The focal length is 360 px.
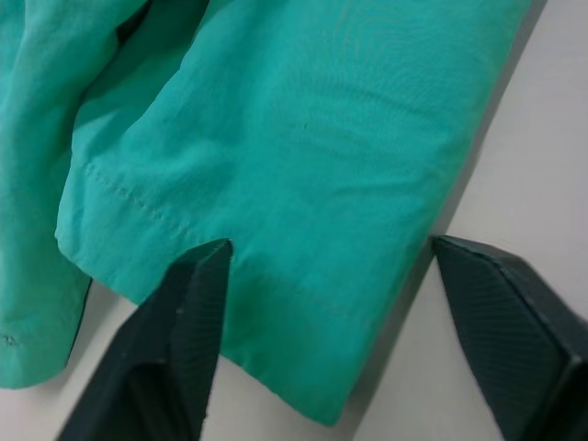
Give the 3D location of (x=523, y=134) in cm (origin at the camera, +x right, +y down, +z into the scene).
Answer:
(6.1, -2.3, 9.5)

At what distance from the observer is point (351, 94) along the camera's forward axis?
9.8 centimetres

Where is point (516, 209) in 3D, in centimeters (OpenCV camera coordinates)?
(5.8, -0.3, 9.3)

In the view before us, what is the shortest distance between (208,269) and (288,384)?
42mm

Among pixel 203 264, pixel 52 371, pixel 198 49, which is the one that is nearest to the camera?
pixel 203 264

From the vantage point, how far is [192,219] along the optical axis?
4.33 inches

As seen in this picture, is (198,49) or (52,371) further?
(52,371)

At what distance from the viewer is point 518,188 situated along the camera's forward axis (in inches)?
3.68

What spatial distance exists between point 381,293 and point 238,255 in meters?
0.04

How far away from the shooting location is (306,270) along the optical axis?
100mm

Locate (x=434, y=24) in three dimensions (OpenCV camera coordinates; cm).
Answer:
(3.6, -5.0, 9.1)

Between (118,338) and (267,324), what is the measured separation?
1.80 inches

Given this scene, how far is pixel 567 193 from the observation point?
0.09 metres

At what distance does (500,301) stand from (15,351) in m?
0.18

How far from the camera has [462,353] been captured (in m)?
0.09

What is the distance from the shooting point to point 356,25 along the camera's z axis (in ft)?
0.32

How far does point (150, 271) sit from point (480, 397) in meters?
0.10

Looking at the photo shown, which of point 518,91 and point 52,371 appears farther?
point 52,371

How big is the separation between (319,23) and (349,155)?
39mm

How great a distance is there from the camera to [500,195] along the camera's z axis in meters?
0.10

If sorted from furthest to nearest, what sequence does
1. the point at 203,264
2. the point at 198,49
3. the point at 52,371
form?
the point at 52,371 → the point at 198,49 → the point at 203,264

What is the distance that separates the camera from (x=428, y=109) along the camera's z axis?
91 millimetres
